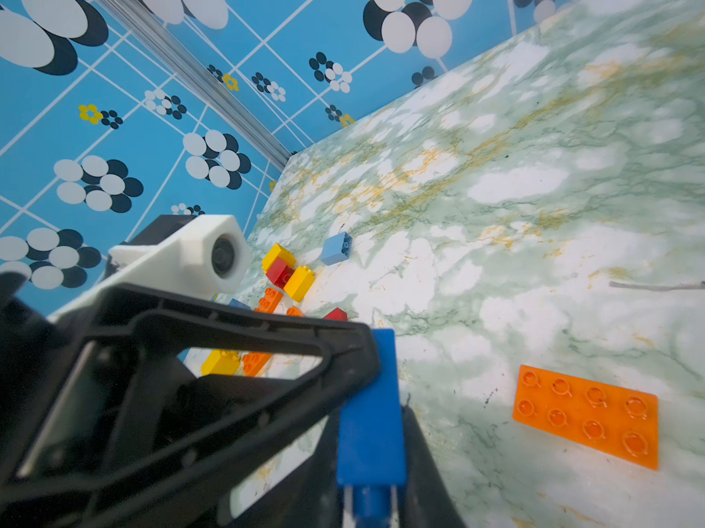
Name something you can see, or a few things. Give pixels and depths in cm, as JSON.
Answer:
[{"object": "blue brick", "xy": [373, 431], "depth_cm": 7.0}]

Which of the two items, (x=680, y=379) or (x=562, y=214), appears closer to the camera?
(x=680, y=379)

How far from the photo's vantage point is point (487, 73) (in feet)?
1.256

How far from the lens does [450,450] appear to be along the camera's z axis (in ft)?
0.655

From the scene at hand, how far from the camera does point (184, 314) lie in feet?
0.282

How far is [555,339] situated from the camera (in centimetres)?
19.2

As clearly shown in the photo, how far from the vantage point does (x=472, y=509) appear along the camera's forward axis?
177 millimetres

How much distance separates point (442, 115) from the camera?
0.401 m

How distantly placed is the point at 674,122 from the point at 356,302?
0.293 meters

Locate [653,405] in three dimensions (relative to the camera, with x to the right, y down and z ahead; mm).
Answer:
(153, 67, 147)

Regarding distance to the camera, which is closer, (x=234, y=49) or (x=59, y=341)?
(x=59, y=341)

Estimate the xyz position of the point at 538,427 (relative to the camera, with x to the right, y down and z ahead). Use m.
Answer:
(0.108, 0.089, 0.170)

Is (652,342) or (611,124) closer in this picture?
(652,342)

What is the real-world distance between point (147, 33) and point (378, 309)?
2.375 feet

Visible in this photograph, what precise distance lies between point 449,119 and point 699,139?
0.243 meters

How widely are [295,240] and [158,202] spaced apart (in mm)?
343

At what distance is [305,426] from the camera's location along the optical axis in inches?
2.72

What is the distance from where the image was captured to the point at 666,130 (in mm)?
210
